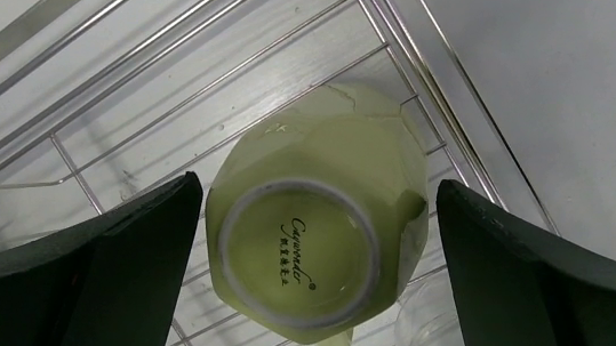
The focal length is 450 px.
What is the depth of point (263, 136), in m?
0.14
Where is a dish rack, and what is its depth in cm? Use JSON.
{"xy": [129, 88], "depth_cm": 27.6}
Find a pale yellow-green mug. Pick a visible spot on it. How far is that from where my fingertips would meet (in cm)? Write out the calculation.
Where the fingertips would meet: at (317, 187), depth ≈ 14.9 cm
Pale yellow-green mug: at (318, 206), depth ≈ 12.7 cm
Ahead = object depth − fingertip depth = 12.7 − 14.9 = -2.2 cm
Right of the fingertips ≈ 0.1 cm
Down from the fingertips ≈ 0.3 cm
Total distance = √(ahead² + right² + down²) = √((-2.2)² + 0.1² + 0.3²) = 2.2 cm
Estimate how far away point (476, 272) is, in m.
0.11
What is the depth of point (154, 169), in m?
0.28
